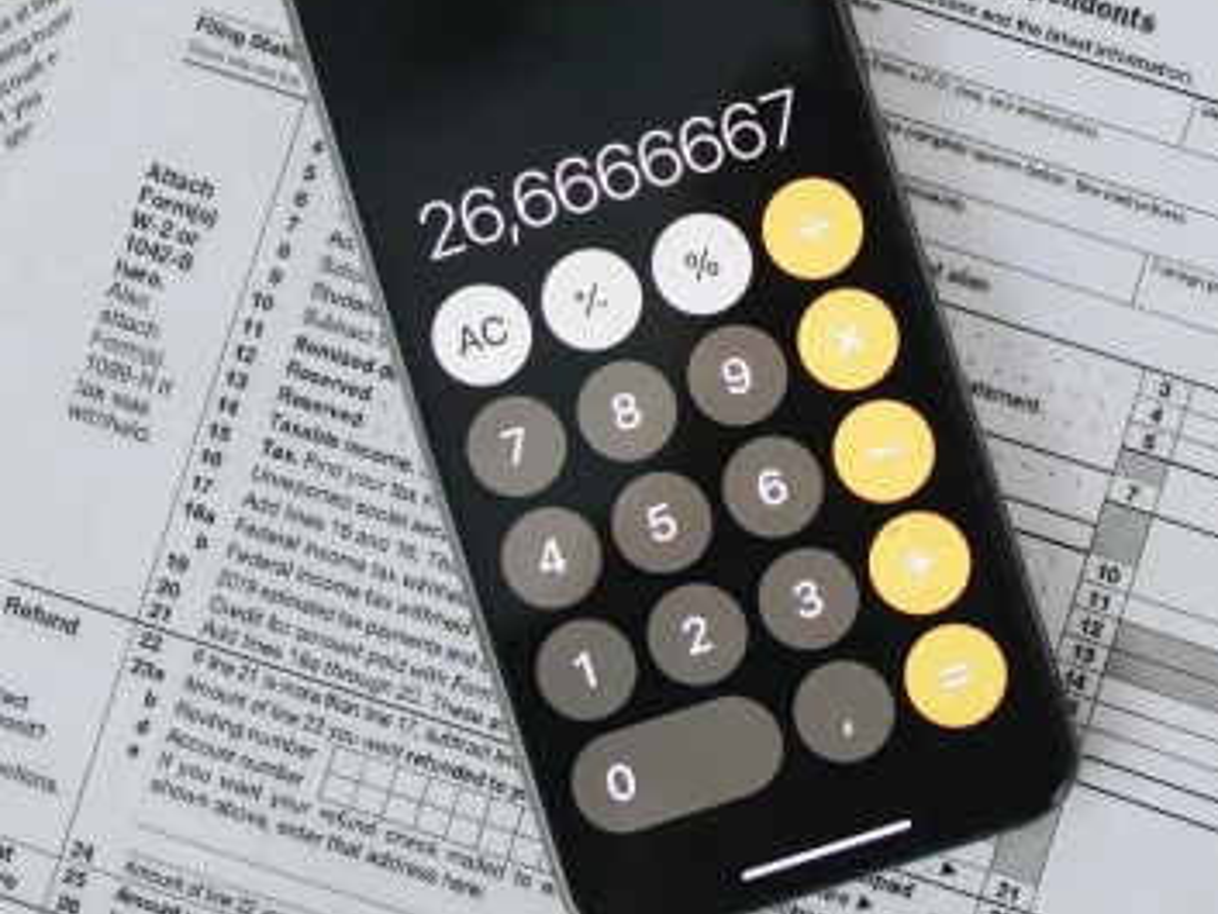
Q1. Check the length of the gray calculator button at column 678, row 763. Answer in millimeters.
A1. About 30 mm.

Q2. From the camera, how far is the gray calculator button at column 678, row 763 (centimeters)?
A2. Its depth is about 49.4 cm.

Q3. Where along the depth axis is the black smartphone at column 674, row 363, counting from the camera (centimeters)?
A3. Somewhere near 50.0 cm.

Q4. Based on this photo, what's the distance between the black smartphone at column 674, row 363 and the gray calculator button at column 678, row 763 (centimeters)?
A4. Best guess: 5.6 cm.

